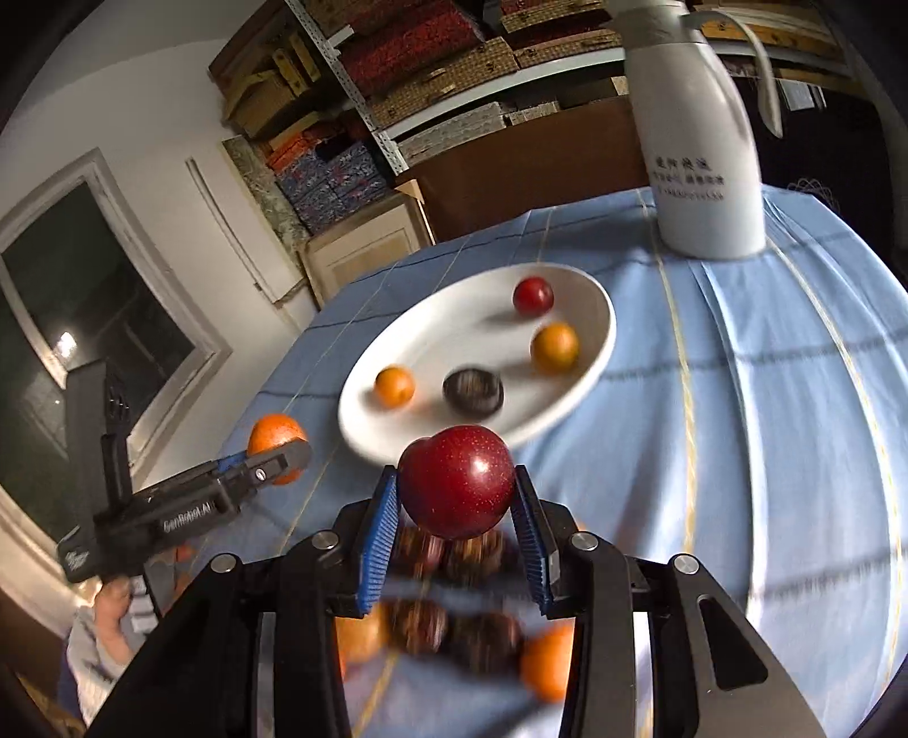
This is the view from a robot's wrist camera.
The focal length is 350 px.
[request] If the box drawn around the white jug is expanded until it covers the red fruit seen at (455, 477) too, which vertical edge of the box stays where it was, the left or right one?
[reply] Right.
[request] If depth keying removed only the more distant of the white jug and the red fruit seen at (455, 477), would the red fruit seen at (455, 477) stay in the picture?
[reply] Yes.
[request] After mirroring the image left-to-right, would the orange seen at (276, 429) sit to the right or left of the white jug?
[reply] Right.
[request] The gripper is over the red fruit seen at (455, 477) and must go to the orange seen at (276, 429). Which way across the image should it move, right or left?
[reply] Left.
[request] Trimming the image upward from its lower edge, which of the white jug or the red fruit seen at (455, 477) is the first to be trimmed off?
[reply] The red fruit.
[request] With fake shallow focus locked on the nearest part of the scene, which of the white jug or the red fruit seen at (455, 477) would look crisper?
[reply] The red fruit.
